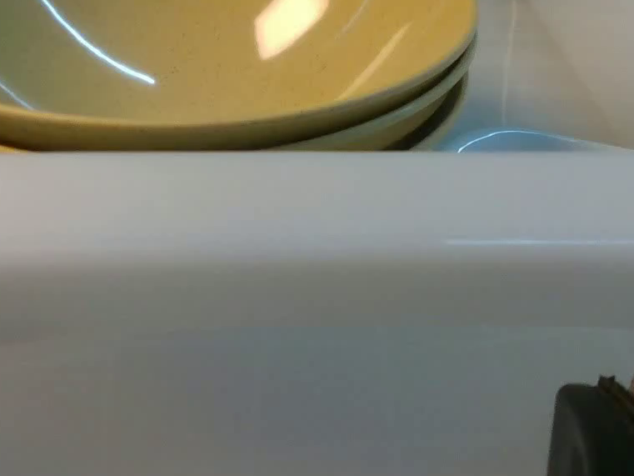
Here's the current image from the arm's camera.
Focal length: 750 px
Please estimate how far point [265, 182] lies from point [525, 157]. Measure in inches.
1.8 in

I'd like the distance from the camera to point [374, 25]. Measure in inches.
14.0 in

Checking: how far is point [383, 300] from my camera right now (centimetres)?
11.4 cm

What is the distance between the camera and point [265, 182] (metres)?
0.120 m

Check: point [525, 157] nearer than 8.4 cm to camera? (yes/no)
no

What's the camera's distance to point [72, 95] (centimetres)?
34.0 cm

